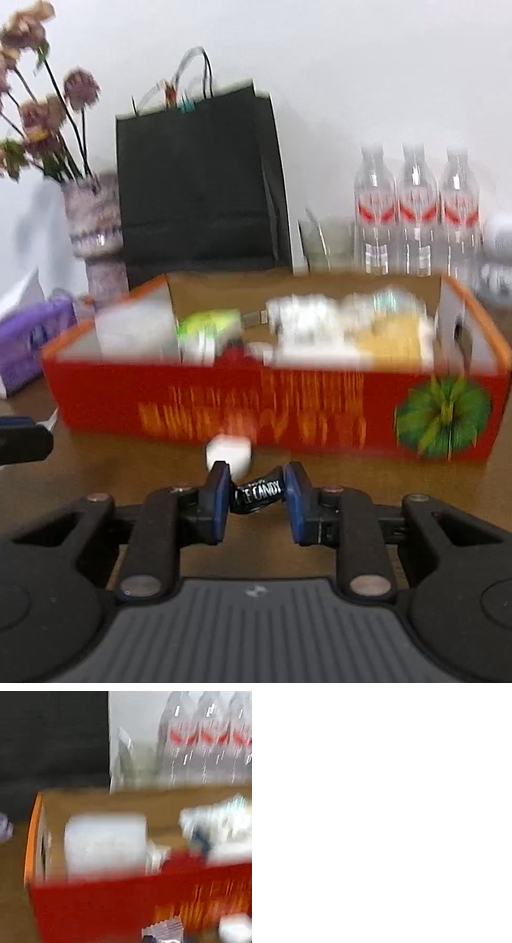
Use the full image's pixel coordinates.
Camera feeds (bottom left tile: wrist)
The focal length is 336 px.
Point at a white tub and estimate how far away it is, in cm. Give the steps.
Pixel: (105, 844)
Edge pixels: (63, 847), (147, 840)
Span in pixels = √((147 − 63)² + (847 − 840)²) = 84 px
Real span ≈ 6.8 cm
Depth = focal length × real span ÷ span in pixels = 336 × 6.8 ÷ 84 = 27.2 cm
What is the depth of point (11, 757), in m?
0.480
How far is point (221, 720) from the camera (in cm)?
61.2
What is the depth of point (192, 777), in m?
0.655
